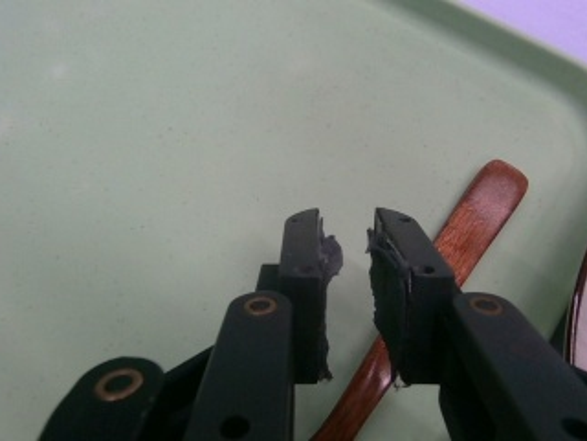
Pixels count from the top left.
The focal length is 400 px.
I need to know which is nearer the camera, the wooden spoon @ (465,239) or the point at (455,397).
The point at (455,397).
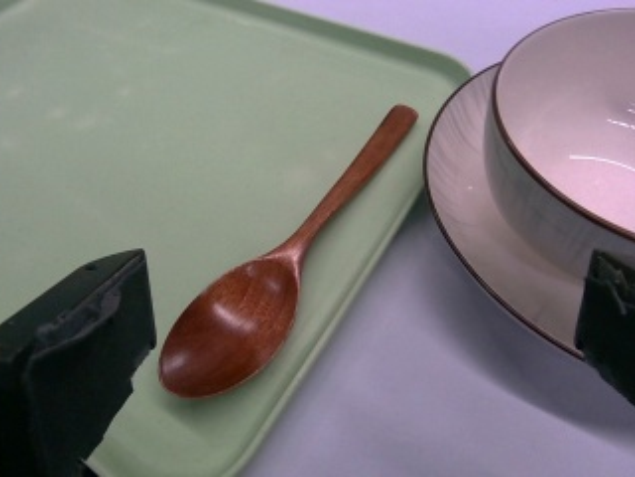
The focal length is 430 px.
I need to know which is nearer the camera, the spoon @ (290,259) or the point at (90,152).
The spoon @ (290,259).
